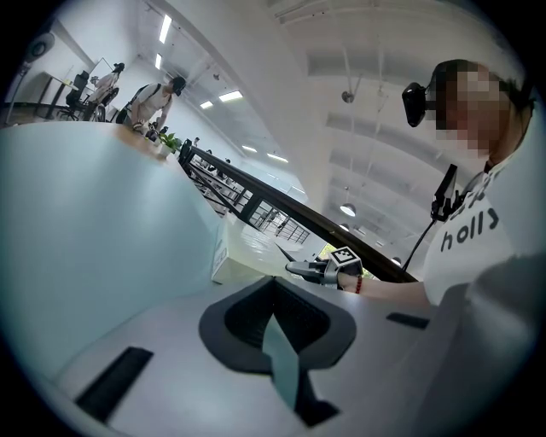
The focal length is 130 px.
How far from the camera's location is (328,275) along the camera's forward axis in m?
0.257

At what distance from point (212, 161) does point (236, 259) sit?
1.117 metres

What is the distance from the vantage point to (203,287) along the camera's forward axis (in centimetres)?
18.4

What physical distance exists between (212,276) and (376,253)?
51.3 centimetres

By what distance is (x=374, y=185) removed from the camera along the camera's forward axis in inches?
136.69

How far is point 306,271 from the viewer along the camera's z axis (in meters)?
0.288

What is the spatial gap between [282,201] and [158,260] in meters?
0.512

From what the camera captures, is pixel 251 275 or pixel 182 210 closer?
pixel 251 275

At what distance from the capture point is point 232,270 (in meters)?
0.215

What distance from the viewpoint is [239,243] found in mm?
288

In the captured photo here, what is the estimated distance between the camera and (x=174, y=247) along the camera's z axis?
217mm

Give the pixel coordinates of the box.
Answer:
(223,257)

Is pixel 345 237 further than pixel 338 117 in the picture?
No

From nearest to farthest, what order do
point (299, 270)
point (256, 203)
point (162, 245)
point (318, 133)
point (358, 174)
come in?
point (162, 245)
point (299, 270)
point (256, 203)
point (318, 133)
point (358, 174)

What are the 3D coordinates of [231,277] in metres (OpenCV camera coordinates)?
(-0.076, 0.112, 0.218)

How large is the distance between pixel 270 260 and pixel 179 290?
0.214 m

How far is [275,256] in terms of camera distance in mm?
370

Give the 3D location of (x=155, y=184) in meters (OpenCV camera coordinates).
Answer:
(-0.439, -0.121, 0.378)
